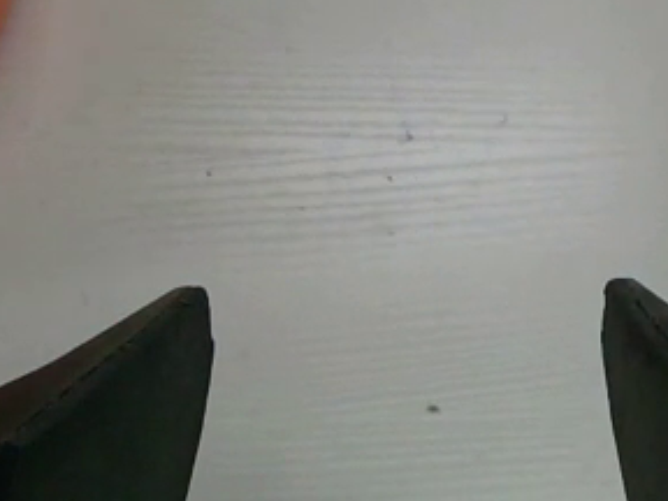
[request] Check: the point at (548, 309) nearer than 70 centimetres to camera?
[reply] yes
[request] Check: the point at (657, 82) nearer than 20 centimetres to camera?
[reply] no
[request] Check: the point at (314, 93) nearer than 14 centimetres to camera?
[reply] no
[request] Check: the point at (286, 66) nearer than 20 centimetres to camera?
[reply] no
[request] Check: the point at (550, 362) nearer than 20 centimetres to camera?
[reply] no
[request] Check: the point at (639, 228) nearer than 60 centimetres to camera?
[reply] yes
